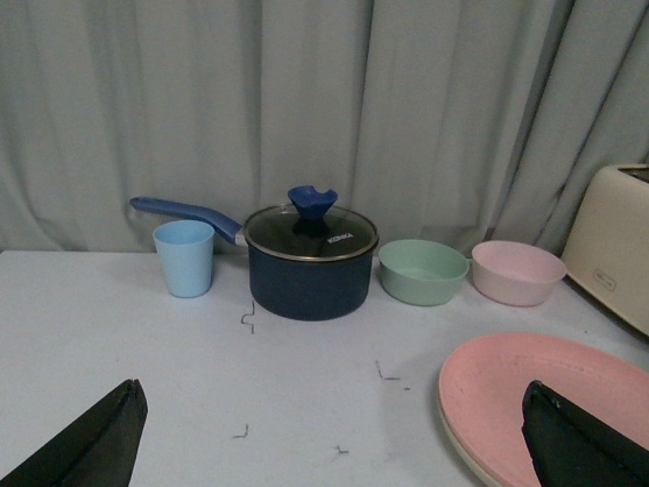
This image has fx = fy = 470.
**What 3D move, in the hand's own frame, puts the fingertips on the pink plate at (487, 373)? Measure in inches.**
7.9 in to the right, 9.6 in down, 11.3 in forward

